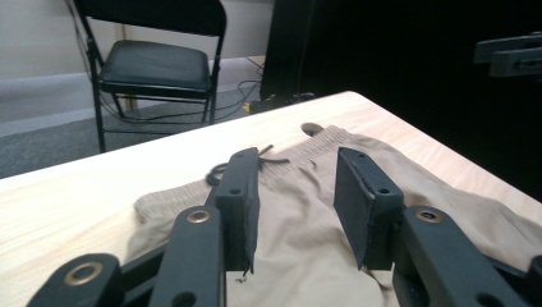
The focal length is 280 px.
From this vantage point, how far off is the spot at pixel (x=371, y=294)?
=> 28.1 cm.
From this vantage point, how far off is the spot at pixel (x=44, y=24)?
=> 107.3 cm.
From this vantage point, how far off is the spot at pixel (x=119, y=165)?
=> 35.2 cm.
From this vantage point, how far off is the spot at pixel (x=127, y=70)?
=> 101.2 cm.
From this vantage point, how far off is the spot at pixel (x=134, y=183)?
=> 33.6 cm.
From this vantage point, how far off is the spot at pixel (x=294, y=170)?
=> 39.9 cm.
